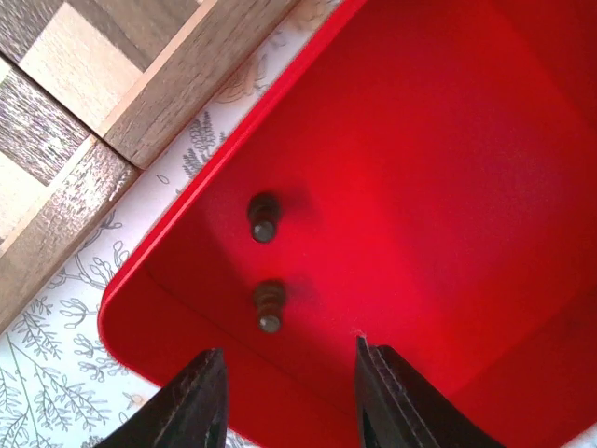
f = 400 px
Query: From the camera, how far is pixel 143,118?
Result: 0.139 meters.
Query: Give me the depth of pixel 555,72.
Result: 0.161 meters.
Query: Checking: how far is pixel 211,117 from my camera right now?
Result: 0.166 meters.
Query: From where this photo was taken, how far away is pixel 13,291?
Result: 0.161 meters.
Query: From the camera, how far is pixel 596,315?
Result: 0.192 meters.
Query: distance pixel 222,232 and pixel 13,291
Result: 0.088 meters.
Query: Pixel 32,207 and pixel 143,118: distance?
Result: 0.056 meters.
